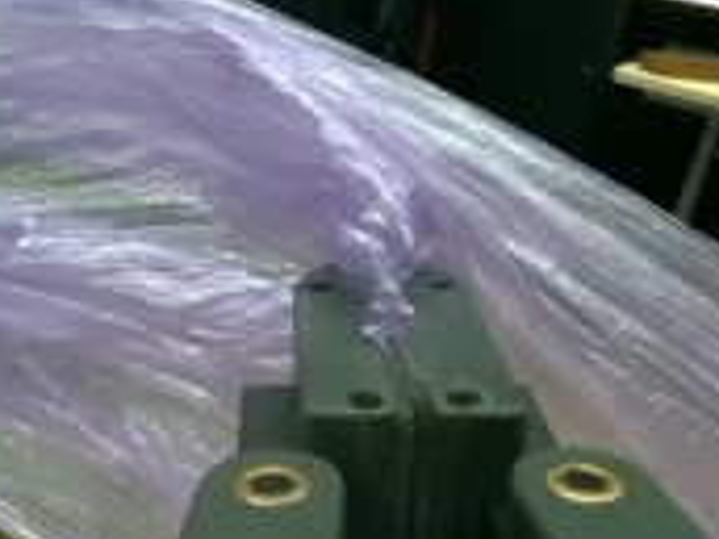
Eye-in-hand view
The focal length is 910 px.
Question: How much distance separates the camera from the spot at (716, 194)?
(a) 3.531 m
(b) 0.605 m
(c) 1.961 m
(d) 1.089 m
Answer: c

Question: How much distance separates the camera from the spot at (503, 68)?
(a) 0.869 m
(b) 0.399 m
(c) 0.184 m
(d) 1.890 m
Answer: d

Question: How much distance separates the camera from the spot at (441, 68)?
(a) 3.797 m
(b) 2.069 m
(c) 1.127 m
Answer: b

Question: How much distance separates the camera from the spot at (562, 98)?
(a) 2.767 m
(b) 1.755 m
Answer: b

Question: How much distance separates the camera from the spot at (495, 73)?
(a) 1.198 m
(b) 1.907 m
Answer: b

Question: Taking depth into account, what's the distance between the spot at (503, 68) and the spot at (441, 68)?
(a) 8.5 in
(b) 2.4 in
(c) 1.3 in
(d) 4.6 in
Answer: a

